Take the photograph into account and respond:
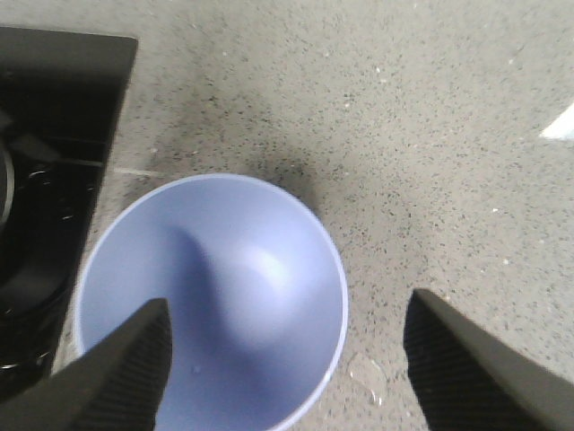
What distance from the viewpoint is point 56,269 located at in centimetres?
31.8

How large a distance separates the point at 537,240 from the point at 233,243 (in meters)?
0.214

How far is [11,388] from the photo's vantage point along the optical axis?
294mm

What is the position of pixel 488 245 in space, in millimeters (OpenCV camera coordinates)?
(140, 28, 312)

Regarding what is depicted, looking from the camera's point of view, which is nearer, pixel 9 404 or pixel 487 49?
pixel 9 404

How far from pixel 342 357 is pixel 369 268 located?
0.063 metres

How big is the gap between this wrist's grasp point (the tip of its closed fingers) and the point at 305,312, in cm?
16.6

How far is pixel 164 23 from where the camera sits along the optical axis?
15.15 inches

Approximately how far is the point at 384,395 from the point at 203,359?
4.68 inches

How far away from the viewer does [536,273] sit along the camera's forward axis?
30.5 centimetres

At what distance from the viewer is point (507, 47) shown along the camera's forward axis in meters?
0.362

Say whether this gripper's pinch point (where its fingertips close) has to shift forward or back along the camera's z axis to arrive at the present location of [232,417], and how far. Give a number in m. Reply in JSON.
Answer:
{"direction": "forward", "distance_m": 0.115}

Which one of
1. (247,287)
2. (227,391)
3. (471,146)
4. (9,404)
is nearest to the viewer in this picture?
(9,404)

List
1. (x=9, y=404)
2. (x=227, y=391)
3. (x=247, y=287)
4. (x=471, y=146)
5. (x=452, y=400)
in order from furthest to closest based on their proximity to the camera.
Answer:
1. (x=471, y=146)
2. (x=247, y=287)
3. (x=227, y=391)
4. (x=452, y=400)
5. (x=9, y=404)

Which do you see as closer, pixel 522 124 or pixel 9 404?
pixel 9 404

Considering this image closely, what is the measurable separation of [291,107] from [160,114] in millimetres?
105

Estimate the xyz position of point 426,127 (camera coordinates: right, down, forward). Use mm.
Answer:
(106, -61, 343)

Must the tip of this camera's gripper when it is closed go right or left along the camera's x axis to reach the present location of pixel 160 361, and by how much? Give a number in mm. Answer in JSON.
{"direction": "left", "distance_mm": 31}

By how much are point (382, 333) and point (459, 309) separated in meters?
0.055

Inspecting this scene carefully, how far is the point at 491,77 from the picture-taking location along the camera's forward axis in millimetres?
353

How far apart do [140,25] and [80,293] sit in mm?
250

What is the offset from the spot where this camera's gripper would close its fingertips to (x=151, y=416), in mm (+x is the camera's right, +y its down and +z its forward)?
(-31, 14, -20)

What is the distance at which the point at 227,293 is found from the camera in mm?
304

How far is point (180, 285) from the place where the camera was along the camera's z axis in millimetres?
297

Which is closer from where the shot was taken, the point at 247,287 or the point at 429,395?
the point at 429,395

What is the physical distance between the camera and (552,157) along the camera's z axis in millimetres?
330

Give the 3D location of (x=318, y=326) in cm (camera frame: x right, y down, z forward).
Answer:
(1.6, 7.0, 25.6)
